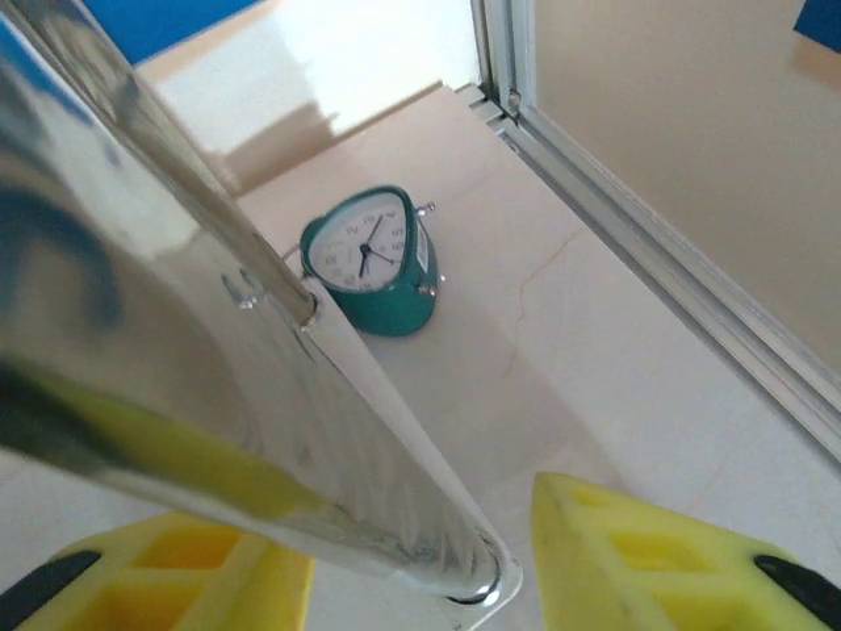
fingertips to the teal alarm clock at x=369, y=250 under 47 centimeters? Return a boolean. True
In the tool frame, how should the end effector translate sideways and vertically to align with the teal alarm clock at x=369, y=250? Left 3.3 centimeters / down 3.6 centimeters
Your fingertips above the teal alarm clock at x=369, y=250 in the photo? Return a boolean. False
